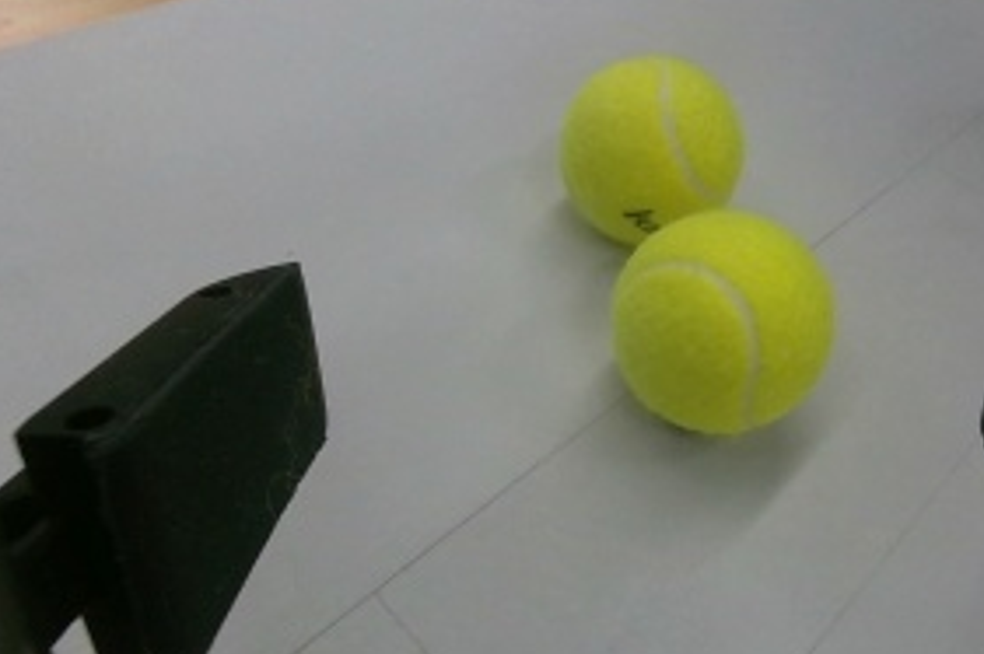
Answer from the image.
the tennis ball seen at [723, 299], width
roughly 6.1 cm
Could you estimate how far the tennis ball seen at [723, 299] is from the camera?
roughly 20.0 cm
